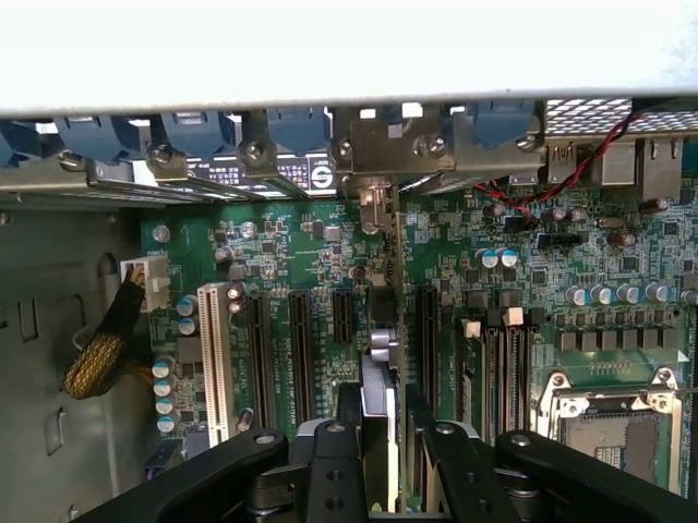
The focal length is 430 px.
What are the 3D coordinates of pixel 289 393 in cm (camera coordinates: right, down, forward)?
(-2.9, 6.4, 21.4)

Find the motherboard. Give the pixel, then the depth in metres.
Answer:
(284,252), 0.207 metres

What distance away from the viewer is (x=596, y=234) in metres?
0.210

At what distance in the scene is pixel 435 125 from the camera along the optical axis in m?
0.095

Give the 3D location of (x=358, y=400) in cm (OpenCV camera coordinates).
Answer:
(0.3, 4.0, 13.0)

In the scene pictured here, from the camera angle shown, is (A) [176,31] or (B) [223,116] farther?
(B) [223,116]

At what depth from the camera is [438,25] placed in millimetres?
53

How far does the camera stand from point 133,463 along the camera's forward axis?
0.201 meters

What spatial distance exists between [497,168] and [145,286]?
149 millimetres

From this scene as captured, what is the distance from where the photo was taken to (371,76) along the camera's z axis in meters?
0.054

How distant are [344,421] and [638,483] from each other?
2.62 inches

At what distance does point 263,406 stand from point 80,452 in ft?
0.257

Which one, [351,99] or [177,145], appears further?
[177,145]

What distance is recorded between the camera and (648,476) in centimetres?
22.3

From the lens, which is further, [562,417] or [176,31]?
[562,417]

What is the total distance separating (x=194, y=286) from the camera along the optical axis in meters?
0.208

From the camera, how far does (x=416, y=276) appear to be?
8.26 inches

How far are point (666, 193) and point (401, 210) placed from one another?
4.42 inches
